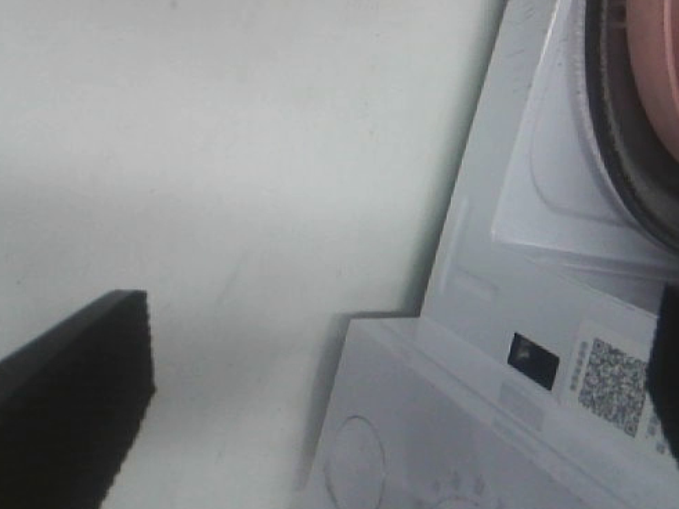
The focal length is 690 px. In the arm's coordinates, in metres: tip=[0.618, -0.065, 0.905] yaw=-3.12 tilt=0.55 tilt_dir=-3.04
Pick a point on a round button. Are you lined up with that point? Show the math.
Round button: pixel (354, 464)
Spot straight below the gripper: (167, 130)
Gap right in the picture ≈ 0.046 m
Gap up in the picture ≈ -0.127 m
Picture right, in the arm's axes = (cos(yaw), sin(yaw)) = (cos(-3.12), sin(-3.12)) = (-1.000, -0.022)
Picture up, in the arm's axes = (-sin(yaw), cos(yaw)) = (0.022, -1.000)
Move = gap right × picture right + gap up × picture up = 0.046 × (-1.000, -0.022) + (-0.127) × (0.022, -1.000) = (-0.049, 0.126) m
Target = tip + move = (0.618, -0.065) + (-0.049, 0.126) = (0.569, 0.061) m
Distance to move = √((-0.049)² + 0.126²) = 0.135 m
Lined up (within 0.02 m)? 0.135 ≥ 0.02, so no
